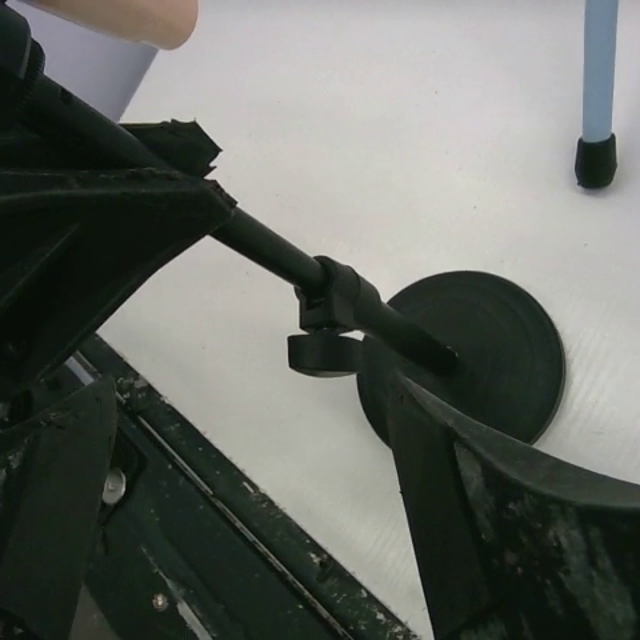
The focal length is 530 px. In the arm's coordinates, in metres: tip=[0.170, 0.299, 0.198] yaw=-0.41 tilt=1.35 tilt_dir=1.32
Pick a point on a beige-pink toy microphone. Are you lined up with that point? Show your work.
Beige-pink toy microphone: at (160, 23)
Spot straight below the gripper: (458, 470)
Offset right in the image ≈ -0.008 m
Offset up in the image ≈ 0.120 m
Image right, in the arm's axes = (cos(yaw), sin(yaw)) = (cos(-0.41), sin(-0.41)) = (0.917, -0.399)
Image up, in the arm's axes = (-sin(yaw), cos(yaw)) = (0.399, 0.917)
Move = offset right × image right + offset up × image up = -0.008 × (0.917, -0.399) + 0.120 × (0.399, 0.917) = (0.041, 0.113) m
Target = tip + move = (0.170, 0.299) + (0.041, 0.113) = (0.211, 0.412) m
Distance to move = √(0.041² + 0.113²) = 0.120 m
Lined up (within 0.02 m)? 0.120 ≥ 0.02, so no
